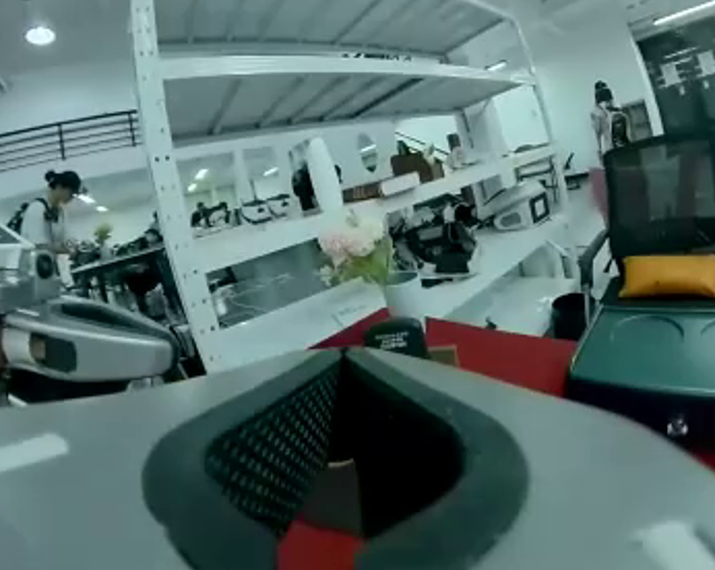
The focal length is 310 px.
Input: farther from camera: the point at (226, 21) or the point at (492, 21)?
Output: point at (492, 21)
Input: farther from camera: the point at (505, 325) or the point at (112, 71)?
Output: point at (112, 71)
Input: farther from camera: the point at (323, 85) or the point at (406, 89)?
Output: point at (406, 89)
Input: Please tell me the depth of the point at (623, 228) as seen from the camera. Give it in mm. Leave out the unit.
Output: 1023
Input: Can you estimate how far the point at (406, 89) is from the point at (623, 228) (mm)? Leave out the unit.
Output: 1058
